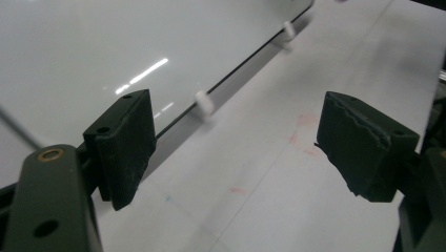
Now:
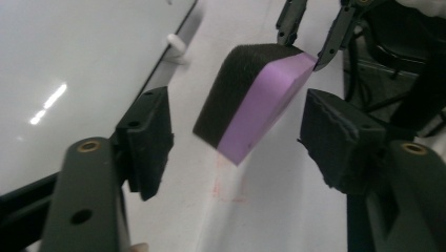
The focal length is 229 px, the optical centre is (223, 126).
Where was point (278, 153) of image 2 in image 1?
hidden
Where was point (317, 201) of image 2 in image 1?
hidden
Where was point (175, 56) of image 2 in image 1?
[283, 40]
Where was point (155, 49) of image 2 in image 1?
[273, 28]
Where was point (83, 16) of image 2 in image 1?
out of view
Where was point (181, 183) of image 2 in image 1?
[266, 125]
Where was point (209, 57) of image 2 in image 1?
[309, 50]
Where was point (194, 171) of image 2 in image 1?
[278, 121]
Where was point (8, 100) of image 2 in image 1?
[190, 19]
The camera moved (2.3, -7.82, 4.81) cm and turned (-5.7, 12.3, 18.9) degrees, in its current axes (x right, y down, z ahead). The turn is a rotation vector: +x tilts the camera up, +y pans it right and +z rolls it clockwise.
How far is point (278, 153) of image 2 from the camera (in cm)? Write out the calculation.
Match in image 1: hidden, so can't triangulate
Depth ≈ 21.1 cm
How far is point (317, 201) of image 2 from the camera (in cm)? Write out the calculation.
Match in image 1: hidden, so can't triangulate
Depth ≈ 18.9 cm
